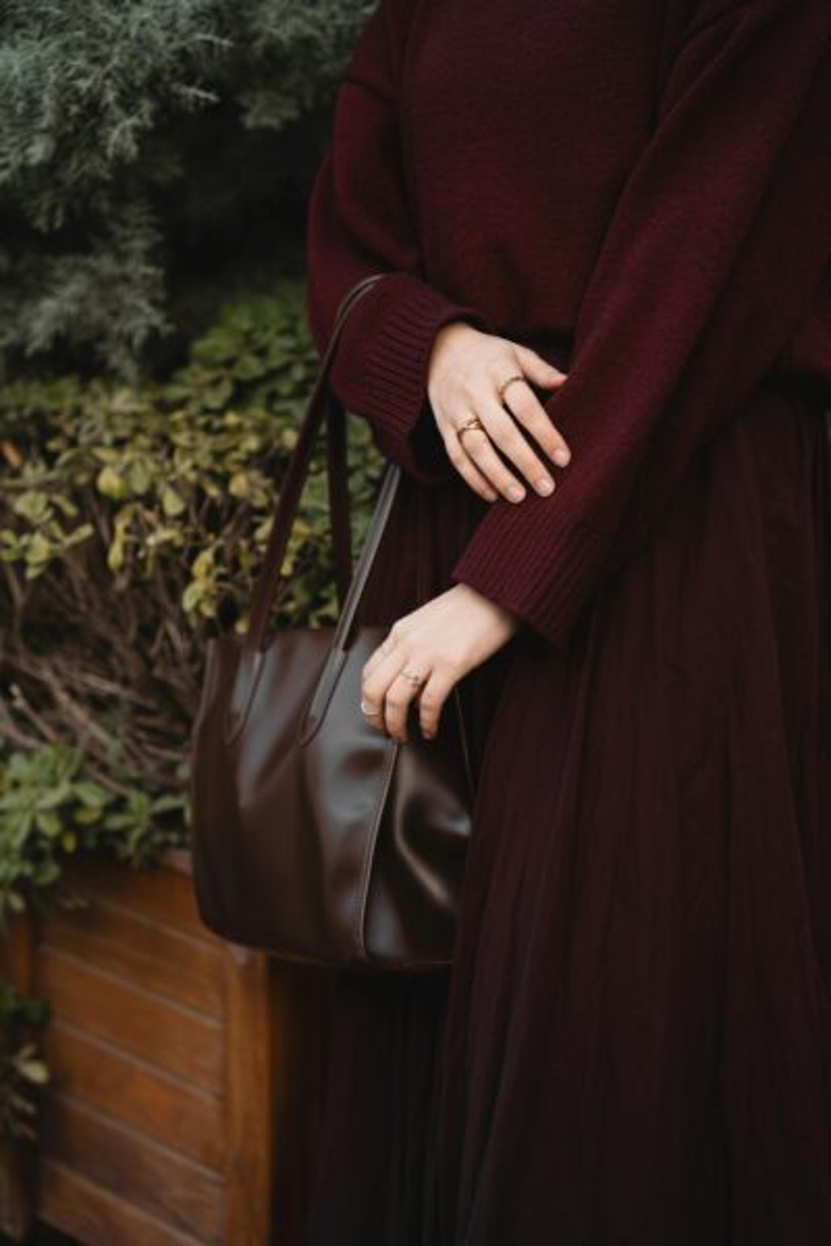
Give your best guess for how wide the ribbed sweater cuff located at x=399, y=370 is. (Unit: m) Tell me briefly.
About 0.16 m across.
Before I pick it up, is the wooden plank located at x=133, y=1018 wider than 0.1 m? True or false?
false
Which is nearer in depth, the ribbed sweater cuff located at x=399, y=370 or the wooden plank located at x=133, y=1018? Tell me briefly.
the ribbed sweater cuff
wondering how long the brown leather handbag is
(Unit: m) Tell me briefly.
around 0.55 m
Please tell me the depth of the brown leather handbag as seen from the camera. (Unit: m) Tell me briefly.
1.52 m, roughly.
